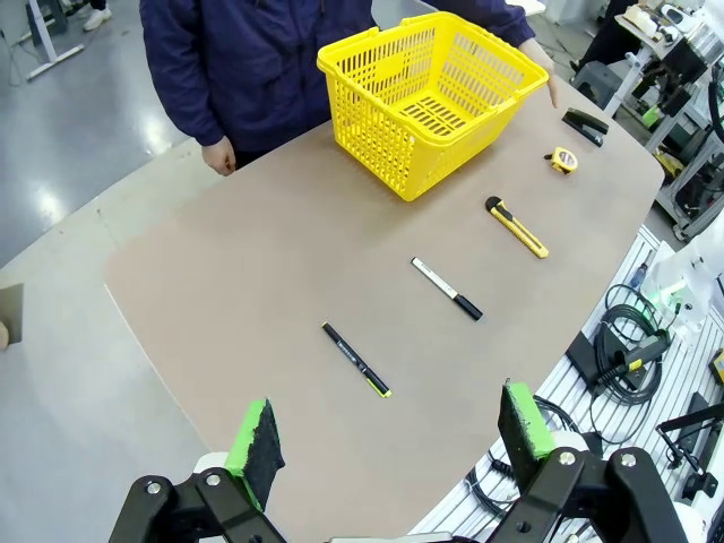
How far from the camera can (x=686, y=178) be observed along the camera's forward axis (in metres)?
1.732

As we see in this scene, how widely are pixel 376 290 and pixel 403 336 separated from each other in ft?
0.264

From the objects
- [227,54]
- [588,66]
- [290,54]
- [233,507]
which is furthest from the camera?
[588,66]

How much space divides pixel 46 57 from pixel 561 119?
11.151 ft

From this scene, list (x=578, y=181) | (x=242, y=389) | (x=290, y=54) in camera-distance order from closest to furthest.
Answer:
(x=242, y=389) → (x=290, y=54) → (x=578, y=181)

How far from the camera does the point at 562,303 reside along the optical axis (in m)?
0.633

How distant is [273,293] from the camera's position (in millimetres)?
581

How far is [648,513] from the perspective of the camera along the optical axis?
6.4 centimetres

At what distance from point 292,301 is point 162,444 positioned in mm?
1009

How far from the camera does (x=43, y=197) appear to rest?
5.283 ft

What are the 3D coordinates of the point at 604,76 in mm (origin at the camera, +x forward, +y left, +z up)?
(2060, -1558, 1262)

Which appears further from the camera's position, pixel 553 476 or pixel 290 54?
pixel 290 54

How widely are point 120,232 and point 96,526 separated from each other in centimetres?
120.0

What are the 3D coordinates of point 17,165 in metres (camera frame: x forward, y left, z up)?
(1.680, 1.949, 0.620)

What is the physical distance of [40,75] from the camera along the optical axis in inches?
80.94

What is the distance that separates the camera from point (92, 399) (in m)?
1.226

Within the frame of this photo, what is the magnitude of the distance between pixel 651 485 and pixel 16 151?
2.793 m

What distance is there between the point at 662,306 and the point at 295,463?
90.6cm

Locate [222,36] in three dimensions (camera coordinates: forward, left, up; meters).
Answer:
(0.578, 0.230, 0.398)

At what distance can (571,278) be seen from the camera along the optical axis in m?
0.659

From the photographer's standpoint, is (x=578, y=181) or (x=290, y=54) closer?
(x=290, y=54)

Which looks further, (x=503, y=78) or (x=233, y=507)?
(x=503, y=78)

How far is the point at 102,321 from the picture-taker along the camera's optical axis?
136.8 centimetres
